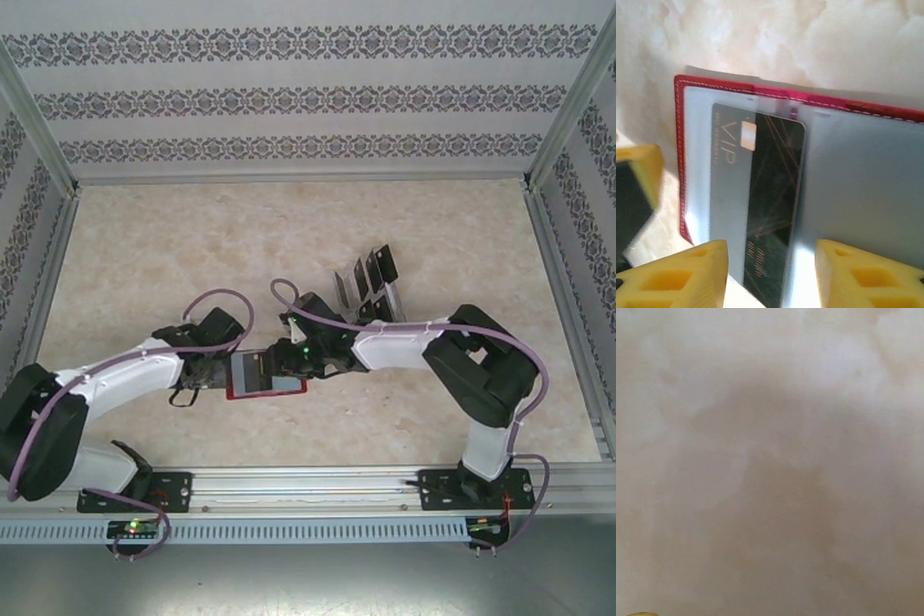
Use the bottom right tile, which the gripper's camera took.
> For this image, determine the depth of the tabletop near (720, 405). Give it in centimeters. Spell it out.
Ten centimetres.
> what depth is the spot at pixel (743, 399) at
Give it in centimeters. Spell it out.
Ten centimetres.
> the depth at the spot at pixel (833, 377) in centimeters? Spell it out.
Ten centimetres.
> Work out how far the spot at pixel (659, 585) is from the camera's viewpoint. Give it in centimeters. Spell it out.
Eleven centimetres.
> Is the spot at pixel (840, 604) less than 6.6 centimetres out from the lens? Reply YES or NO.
NO.
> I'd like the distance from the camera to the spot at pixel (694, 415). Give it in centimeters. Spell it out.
Eleven centimetres.
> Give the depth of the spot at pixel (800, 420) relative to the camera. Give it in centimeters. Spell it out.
Ten centimetres.
